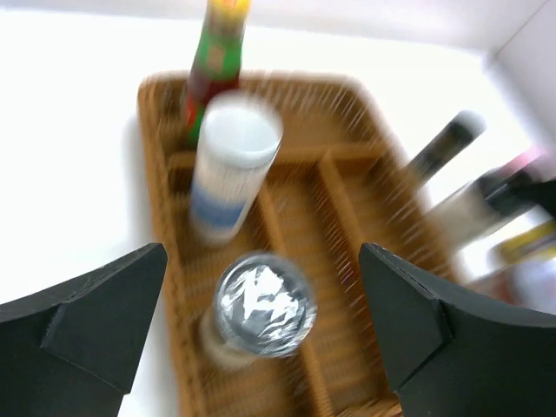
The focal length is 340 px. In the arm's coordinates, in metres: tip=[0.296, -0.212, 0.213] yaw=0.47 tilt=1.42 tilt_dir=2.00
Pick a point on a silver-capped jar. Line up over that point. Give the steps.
Silver-capped jar: pixel (261, 306)
Spot straight below the gripper: (234, 293)
Gap right in the picture ≈ 0.017 m
Gap up in the picture ≈ -0.007 m
Picture right, in the arm's axes = (cos(yaw), sin(yaw)) = (cos(0.47), sin(0.47)) = (0.892, 0.453)
Picture up, in the arm's axes = (-sin(yaw), cos(yaw)) = (-0.453, 0.892)
Move = gap right * picture right + gap up * picture up = 0.017 * (0.892, 0.453) + (-0.007) * (-0.453, 0.892) = (0.018, 0.001) m
New position = tip + move = (0.296, -0.212) + (0.018, 0.001) = (0.314, -0.211) m
Distance to move = sqrt(0.018^2 + 0.001^2) = 0.018 m
Lined up already (within 0.02 m)? 0.018 < 0.02, so yes
